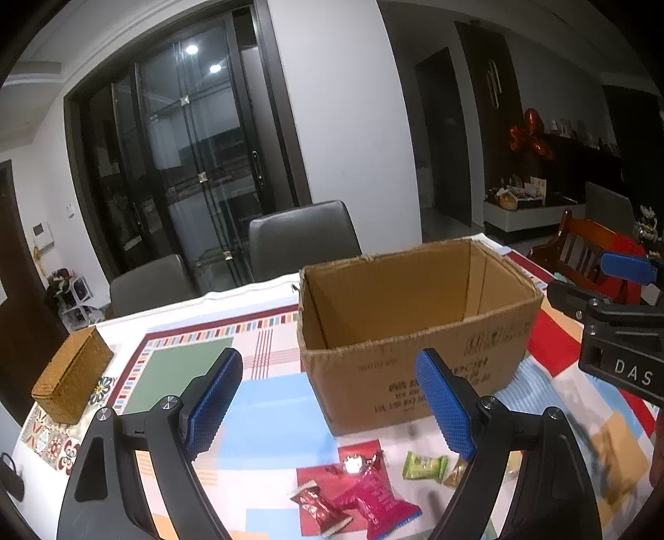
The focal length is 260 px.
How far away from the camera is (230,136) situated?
116.8 centimetres

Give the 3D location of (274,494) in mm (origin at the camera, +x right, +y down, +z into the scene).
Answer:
(-59, 228, 201)

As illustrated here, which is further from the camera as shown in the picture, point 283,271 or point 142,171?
point 142,171

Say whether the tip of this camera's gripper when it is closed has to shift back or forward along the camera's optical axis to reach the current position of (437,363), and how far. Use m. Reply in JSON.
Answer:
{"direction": "back", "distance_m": 0.034}

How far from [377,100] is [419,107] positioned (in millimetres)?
2398

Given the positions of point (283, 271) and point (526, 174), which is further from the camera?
point (526, 174)

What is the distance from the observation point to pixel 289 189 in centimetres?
132.8

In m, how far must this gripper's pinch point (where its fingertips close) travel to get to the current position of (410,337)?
0.080

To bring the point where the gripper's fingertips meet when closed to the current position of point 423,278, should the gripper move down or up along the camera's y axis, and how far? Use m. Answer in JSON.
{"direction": "up", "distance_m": 0.040}

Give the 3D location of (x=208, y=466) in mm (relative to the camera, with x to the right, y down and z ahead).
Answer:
(-151, 230, 233)

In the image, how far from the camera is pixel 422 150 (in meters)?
3.057

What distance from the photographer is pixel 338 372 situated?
0.645ft

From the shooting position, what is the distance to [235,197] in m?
1.342

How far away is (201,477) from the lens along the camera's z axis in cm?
21.7

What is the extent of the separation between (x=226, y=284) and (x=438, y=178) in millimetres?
2945

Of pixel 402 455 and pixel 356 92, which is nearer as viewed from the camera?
pixel 402 455

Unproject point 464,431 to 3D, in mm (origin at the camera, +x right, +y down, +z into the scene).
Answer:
(43, 47, 62)

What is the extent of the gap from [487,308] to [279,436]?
0.314 metres

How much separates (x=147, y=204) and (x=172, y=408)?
1.759 meters

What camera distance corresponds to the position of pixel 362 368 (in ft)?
0.642

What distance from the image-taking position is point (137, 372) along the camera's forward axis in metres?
0.411

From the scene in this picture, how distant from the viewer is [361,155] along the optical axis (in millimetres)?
1192

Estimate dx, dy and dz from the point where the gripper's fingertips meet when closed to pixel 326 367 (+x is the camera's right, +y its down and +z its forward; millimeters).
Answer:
(-2, 31, 62)

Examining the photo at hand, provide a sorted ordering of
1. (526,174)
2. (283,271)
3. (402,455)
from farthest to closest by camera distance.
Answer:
(526,174)
(283,271)
(402,455)

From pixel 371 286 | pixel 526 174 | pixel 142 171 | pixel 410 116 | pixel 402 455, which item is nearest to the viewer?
pixel 402 455

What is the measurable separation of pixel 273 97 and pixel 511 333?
54.06 inches

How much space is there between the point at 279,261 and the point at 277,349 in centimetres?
51.5
